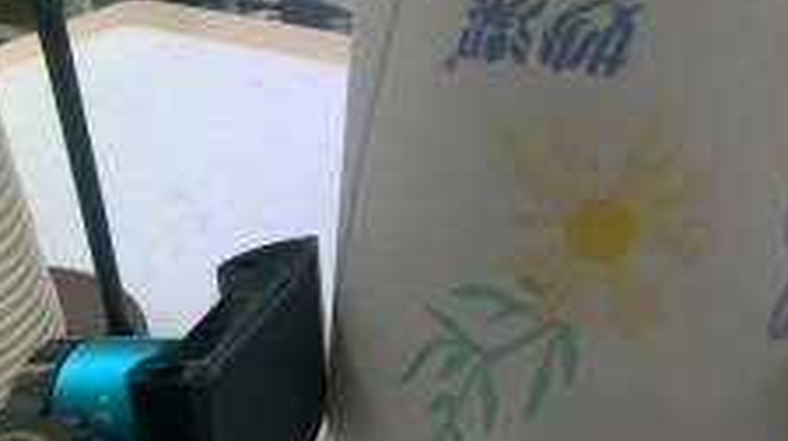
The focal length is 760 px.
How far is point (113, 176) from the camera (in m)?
0.36
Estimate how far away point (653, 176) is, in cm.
7.3
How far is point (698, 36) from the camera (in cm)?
6.9
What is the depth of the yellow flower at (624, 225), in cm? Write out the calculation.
Physical size ~ 1.9 cm
Endpoints: (516, 225), (709, 225)
Size in the image = 709 - 516 = 193 px
Distance from the camera = focal length * physical size / size in the image = 760 * 1.9 / 193 = 7.5 cm
